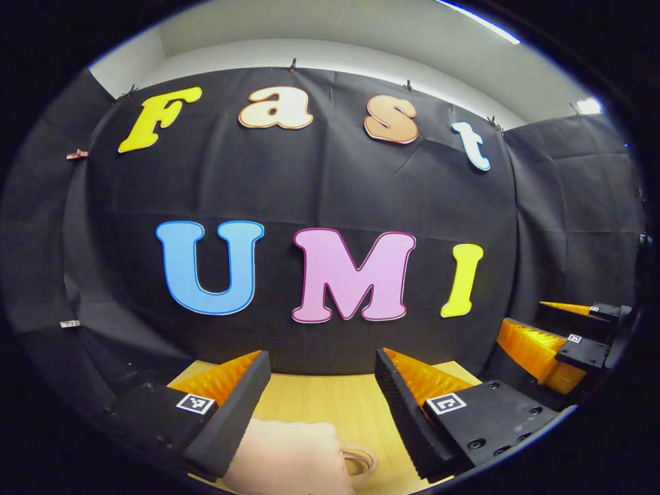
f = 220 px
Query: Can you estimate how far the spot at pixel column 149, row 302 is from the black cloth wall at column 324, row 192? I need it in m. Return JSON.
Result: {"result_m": 0.689}
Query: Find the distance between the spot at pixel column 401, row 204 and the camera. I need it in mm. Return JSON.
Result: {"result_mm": 553}
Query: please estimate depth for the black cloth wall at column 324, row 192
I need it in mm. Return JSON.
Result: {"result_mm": 524}
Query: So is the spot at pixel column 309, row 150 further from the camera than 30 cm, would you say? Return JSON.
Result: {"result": true}
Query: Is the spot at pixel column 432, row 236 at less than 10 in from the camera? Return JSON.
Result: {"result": false}
